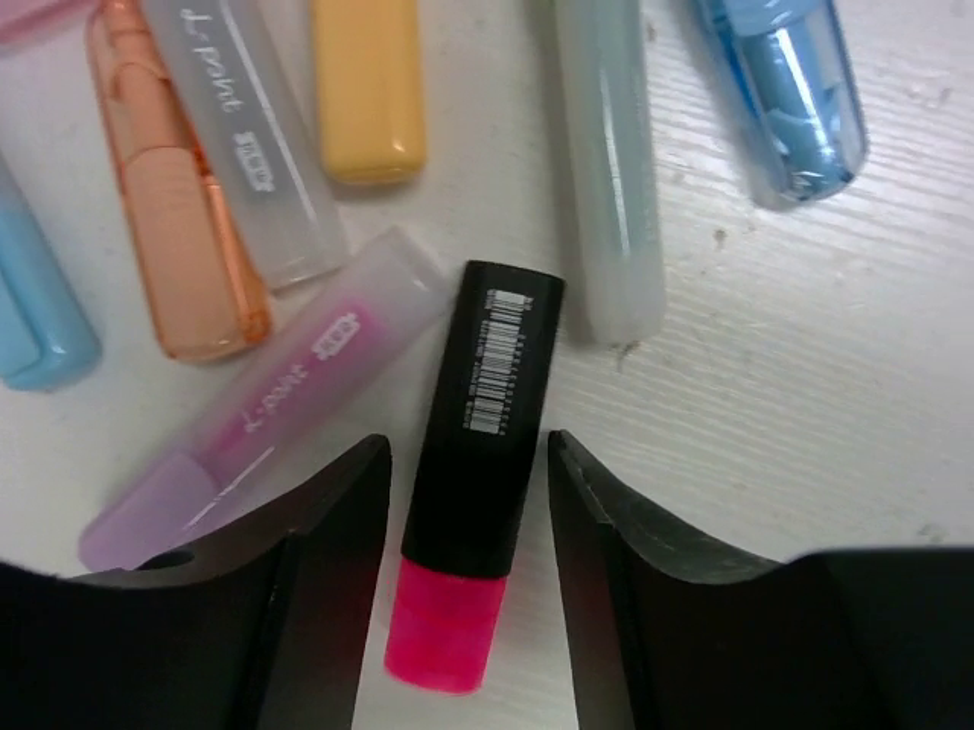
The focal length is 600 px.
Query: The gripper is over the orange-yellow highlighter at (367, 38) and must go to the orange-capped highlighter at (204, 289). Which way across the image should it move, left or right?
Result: left
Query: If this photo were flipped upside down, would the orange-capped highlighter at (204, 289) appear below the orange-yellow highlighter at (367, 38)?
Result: no
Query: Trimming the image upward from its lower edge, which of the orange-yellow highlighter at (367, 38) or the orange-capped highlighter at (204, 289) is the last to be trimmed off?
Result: the orange-yellow highlighter
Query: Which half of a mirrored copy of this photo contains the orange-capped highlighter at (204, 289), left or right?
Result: right
